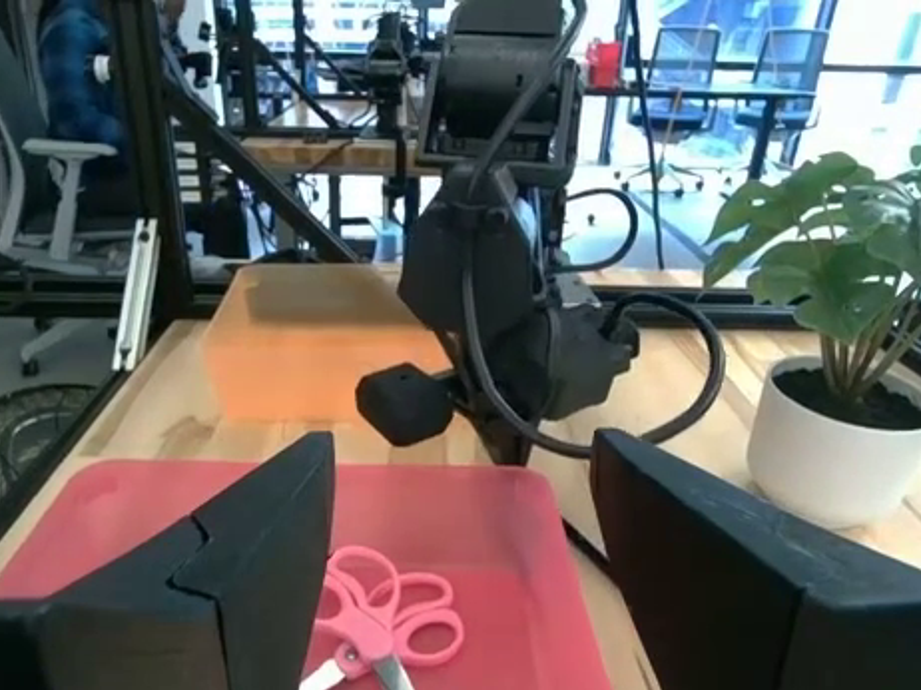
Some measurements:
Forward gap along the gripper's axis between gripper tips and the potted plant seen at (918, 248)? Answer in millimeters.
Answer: Around 215 mm.
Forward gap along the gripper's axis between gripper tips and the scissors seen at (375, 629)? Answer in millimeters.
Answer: Around 156 mm.
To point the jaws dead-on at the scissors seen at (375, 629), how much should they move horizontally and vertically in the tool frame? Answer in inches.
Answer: Left: 1.2 in / down: 7.2 in.
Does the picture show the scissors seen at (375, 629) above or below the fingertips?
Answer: Below.
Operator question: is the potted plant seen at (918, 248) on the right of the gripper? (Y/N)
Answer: Y.
